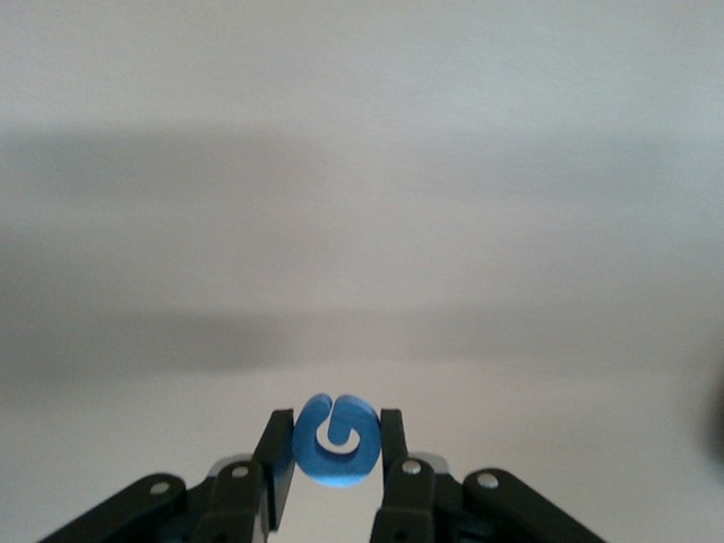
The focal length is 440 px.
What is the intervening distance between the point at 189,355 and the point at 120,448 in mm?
73

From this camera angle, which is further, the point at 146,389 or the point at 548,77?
the point at 146,389

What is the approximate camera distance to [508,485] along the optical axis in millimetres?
105

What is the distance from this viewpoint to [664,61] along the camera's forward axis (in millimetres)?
223

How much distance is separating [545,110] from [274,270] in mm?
163

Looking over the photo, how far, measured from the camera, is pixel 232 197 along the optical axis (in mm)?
216

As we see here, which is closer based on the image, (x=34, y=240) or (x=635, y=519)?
(x=34, y=240)

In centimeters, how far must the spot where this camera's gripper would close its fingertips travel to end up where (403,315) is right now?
9.8

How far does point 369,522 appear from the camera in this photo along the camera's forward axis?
29.2 centimetres

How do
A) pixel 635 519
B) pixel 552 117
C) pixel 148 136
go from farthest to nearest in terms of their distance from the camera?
1. pixel 635 519
2. pixel 552 117
3. pixel 148 136

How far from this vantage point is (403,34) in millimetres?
203

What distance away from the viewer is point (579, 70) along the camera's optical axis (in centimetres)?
21.9

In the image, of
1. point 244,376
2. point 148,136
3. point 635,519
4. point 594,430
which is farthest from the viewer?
point 635,519

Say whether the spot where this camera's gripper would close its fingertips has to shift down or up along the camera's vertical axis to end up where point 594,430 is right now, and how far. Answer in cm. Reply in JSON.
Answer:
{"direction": "down", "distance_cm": 4.7}

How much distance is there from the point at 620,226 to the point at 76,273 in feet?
0.96

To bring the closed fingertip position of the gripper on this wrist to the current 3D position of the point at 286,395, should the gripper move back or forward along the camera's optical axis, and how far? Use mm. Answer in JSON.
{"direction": "forward", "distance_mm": 91}

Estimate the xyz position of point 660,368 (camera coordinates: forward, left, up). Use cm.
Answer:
(28.5, -19.4, -6.3)

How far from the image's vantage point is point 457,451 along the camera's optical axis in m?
0.28

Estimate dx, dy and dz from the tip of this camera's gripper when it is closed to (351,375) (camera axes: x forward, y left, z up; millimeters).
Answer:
(92, -3, 0)

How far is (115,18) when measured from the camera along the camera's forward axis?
18.6 centimetres

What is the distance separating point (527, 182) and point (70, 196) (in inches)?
9.01

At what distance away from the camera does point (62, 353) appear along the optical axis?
9.03 inches

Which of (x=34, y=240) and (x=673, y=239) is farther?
(x=673, y=239)

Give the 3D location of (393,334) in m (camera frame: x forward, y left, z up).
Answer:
(0.251, -0.016, -0.035)

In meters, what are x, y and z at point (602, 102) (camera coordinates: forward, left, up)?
(0.225, -0.123, 0.089)

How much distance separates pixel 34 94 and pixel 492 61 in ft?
0.69

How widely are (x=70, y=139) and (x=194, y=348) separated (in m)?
0.12
